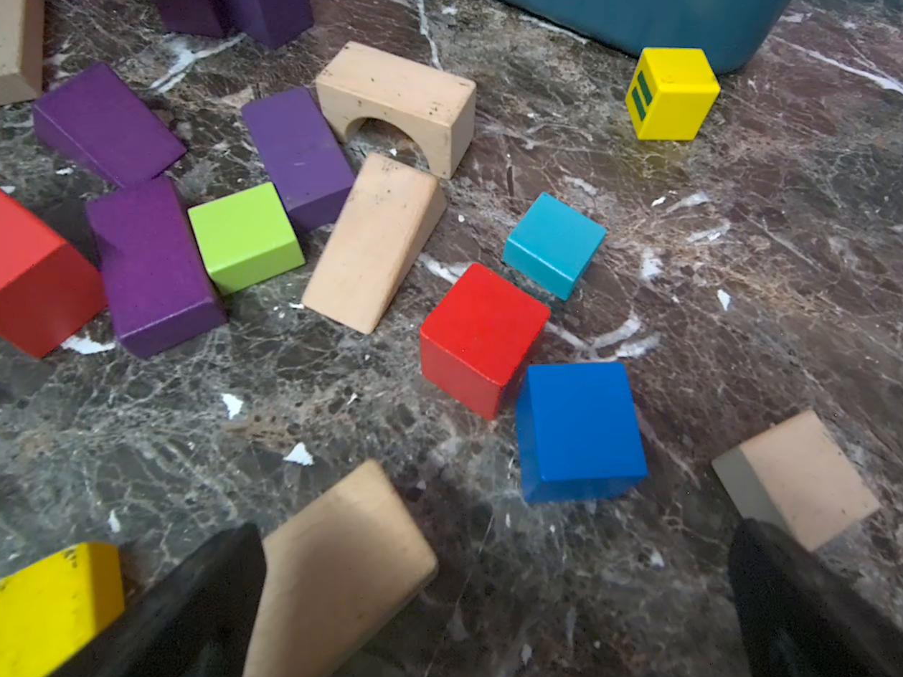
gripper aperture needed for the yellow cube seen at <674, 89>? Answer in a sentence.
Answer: Width-wise, the yellow cube seen at <674, 89> comes in at 1.6 inches.
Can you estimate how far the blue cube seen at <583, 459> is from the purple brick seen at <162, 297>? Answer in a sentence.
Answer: The straight-line distance between the purple brick seen at <162, 297> and the blue cube seen at <583, 459> is 5.5 inches.
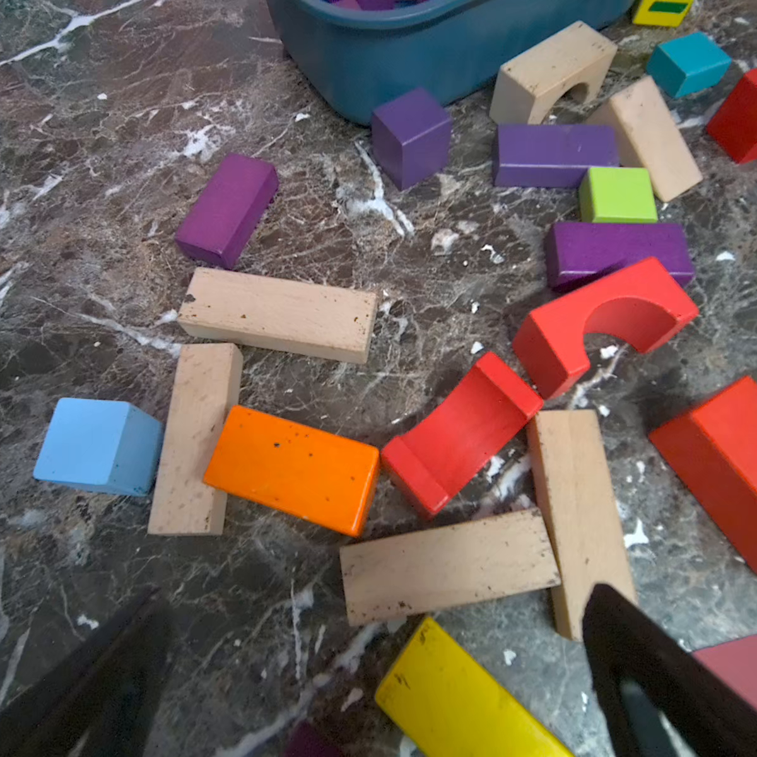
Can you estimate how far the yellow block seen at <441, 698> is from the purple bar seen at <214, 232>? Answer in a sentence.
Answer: The straight-line distance between the purple bar seen at <214, 232> and the yellow block seen at <441, 698> is 8.1 inches.
